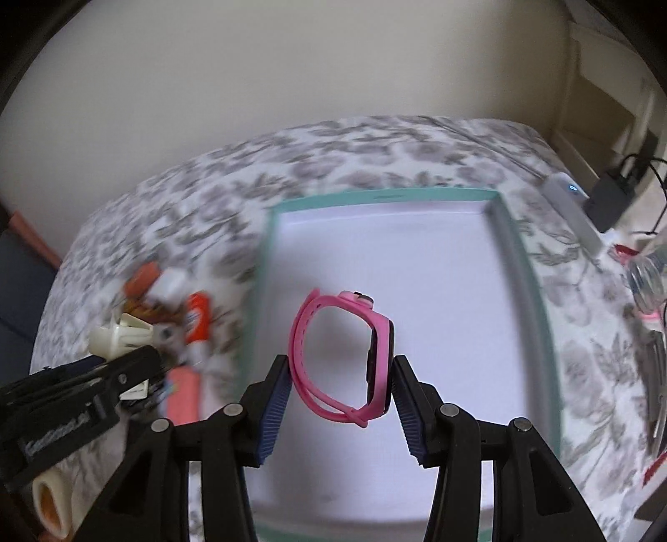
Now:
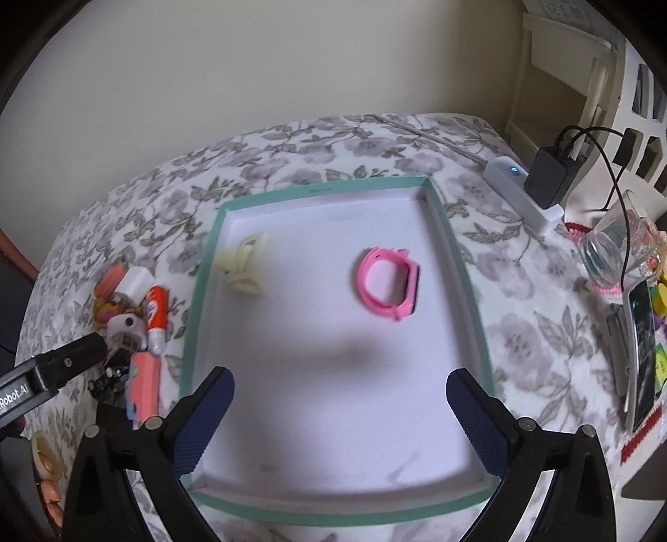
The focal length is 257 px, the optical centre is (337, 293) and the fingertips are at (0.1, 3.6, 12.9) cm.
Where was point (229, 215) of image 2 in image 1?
[283, 217]
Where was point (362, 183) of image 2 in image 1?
[431, 192]
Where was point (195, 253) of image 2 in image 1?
[241, 256]
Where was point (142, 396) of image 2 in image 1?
[180, 416]
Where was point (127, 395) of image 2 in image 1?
[162, 411]
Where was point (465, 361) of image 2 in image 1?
[531, 389]
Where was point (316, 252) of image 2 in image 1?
[384, 265]
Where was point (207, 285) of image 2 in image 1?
[263, 293]
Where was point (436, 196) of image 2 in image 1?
[507, 213]
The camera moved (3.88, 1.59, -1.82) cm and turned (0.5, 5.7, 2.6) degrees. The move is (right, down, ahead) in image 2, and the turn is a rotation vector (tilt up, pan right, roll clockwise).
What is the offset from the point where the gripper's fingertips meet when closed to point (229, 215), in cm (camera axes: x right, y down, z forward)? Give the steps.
In image 1: (283, 217)
Lens distortion: too large to triangulate
Depth by eye: about 26.7 cm
Right of the camera: about -12.5 cm
Down from the camera: about -9.0 cm
From the fingertips = (right, down, depth) - fingertips = (-12.5, -9.0, 26.7) - (0.1, 3.6, 12.9) = (-12.6, -12.6, 13.8) cm
If I closed now, would that point be between the fingertips? no
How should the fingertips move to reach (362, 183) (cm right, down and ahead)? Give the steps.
In image 1: (431, 192)
Lens distortion: too large to triangulate
Depth by eye: about 24.8 cm
Right of the camera: about 2.6 cm
Down from the camera: about -11.5 cm
From the fingertips = (right, down, depth) - fingertips = (2.6, -11.5, 24.8) - (0.1, 3.6, 12.9) = (2.5, -15.1, 11.9) cm
If I closed now, would that point be between the fingertips? no
